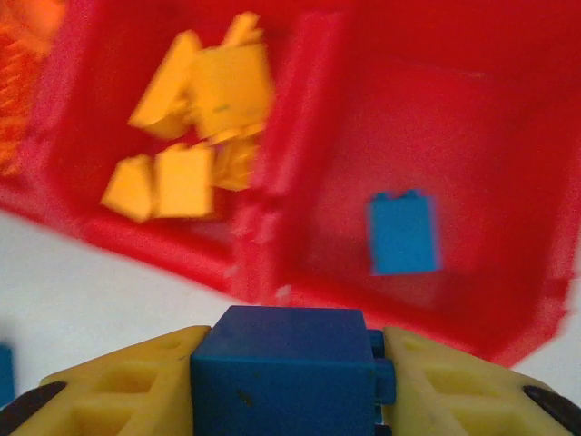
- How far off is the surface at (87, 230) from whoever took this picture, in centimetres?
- about 20 cm
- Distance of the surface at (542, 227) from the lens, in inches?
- about 6 in
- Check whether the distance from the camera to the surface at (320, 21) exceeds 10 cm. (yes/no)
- yes
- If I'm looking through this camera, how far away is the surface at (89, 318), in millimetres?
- about 247 mm
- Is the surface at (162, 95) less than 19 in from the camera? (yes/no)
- yes
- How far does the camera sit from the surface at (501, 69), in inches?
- about 8 in
